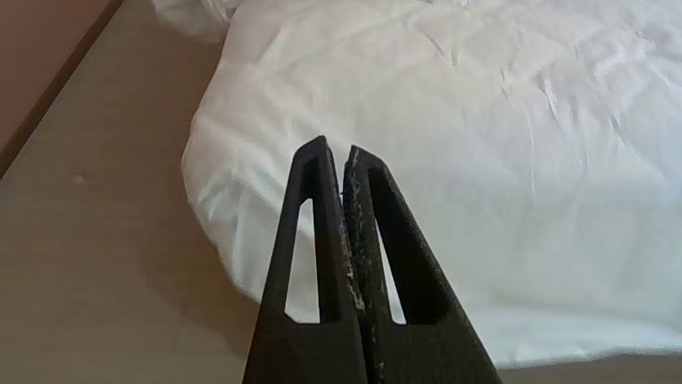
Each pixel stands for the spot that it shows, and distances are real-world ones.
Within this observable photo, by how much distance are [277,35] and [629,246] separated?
482 mm

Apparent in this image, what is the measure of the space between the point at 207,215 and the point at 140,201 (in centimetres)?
72.4

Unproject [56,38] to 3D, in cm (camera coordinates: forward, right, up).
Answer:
(154.4, -87.7, 47.1)

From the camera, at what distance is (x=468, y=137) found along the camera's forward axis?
55.7 cm

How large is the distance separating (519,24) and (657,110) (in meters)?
0.216

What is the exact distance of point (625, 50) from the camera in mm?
662

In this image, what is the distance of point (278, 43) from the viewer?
26.24 inches

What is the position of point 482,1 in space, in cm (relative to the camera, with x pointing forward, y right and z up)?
(76.8, 20.0, 27.4)

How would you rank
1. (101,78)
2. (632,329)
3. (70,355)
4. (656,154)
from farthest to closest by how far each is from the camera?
(101,78), (70,355), (632,329), (656,154)

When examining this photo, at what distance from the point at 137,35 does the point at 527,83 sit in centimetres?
158.1

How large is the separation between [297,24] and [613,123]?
398mm

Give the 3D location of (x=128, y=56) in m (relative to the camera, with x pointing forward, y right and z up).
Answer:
(1.707, -0.718, 0.453)

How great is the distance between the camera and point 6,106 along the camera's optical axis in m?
1.316

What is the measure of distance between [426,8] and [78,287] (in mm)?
869

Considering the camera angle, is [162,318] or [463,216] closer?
[463,216]

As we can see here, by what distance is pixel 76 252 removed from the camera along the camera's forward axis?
112.1 centimetres

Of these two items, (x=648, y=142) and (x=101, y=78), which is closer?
(x=648, y=142)

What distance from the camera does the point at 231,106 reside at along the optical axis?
58.9cm

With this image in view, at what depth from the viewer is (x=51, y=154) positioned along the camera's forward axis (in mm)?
1349

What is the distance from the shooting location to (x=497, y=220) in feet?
1.878

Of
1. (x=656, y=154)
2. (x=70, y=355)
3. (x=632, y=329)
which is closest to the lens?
(x=656, y=154)

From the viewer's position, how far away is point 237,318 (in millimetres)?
1029

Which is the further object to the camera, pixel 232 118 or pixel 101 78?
pixel 101 78
